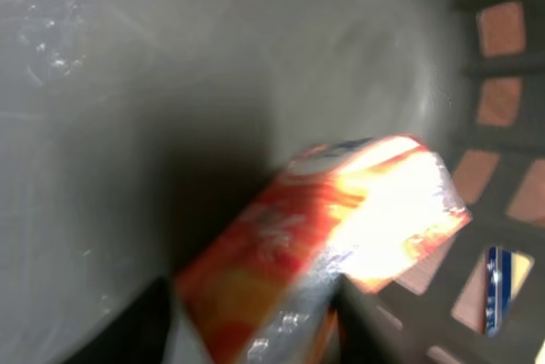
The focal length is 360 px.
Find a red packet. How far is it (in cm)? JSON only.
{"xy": [359, 210], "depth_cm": 8.8}
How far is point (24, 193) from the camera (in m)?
0.10
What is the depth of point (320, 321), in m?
0.09
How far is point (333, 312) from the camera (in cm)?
8.9
